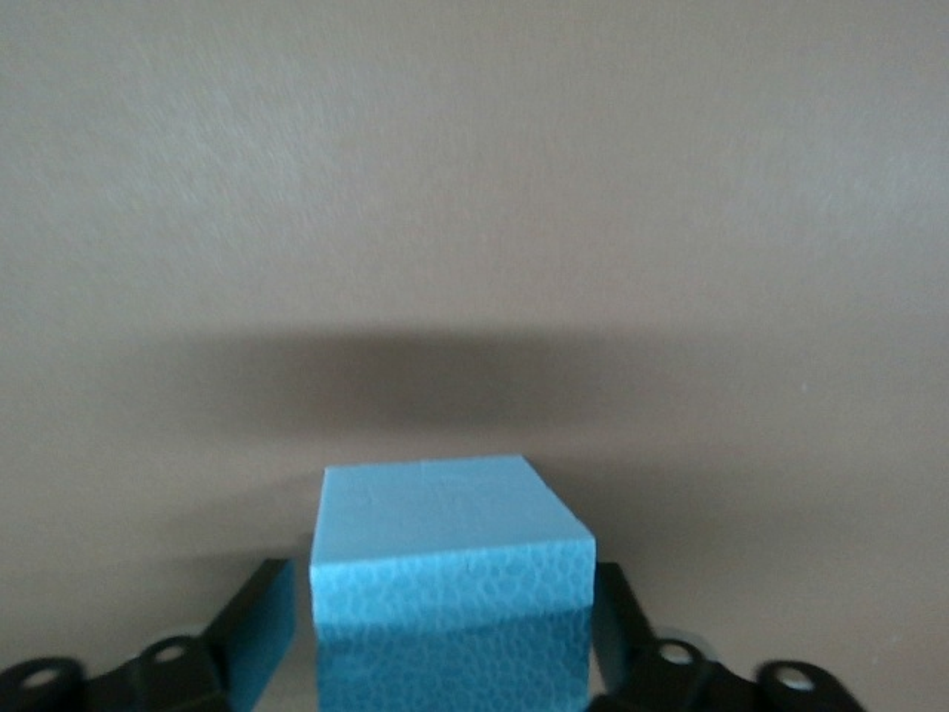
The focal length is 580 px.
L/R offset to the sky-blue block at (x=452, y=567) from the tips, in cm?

Approximately 0.5 cm to the right.

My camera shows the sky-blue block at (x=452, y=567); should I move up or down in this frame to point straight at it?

Nudge it up.

